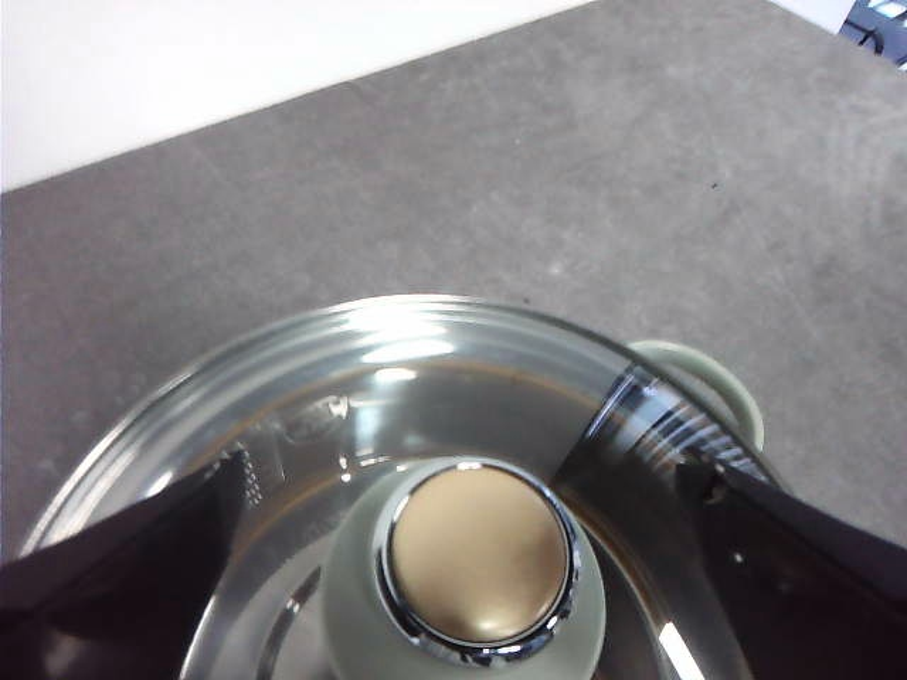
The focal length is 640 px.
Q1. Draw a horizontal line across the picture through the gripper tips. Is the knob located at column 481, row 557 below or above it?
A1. The knob located at column 481, row 557 appears below the gripper tips in the picture.

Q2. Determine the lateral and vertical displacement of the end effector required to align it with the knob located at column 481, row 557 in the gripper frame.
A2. Move the gripper 0.4 cm to the right and 2.4 cm down.

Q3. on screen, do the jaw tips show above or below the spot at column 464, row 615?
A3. In the photo, the jaw tips are above the spot at column 464, row 615.

